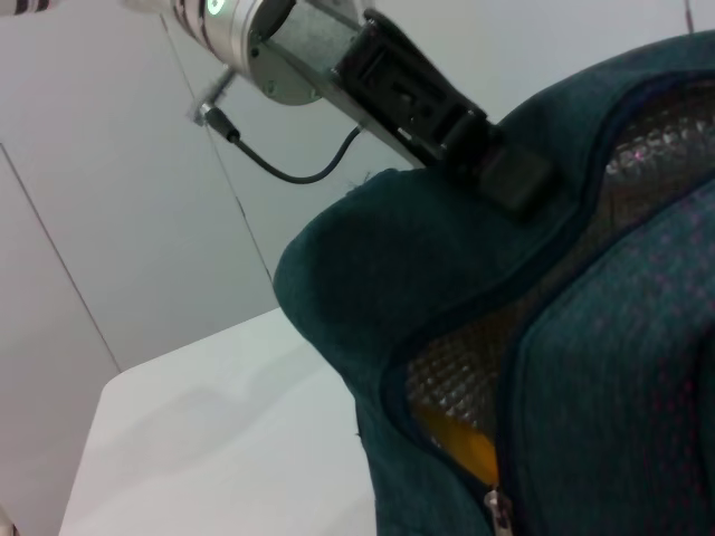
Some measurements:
- Is the spot at [60, 286] more than 300 centimetres from where the picture was taken? (yes/no)
- No.
- Between the spot at [69, 418] and the spot at [74, 74], which is at greater depth?
- The spot at [69, 418].
- What's the z-distance of the spot at [118, 519] from the camera?
- 44 centimetres.
- What is the depth value of the spot at [22, 179]?
- 126 centimetres.
- Based on this photo, what's the distance between the spot at [22, 179] and the spot at [60, 286]?
- 22 centimetres.
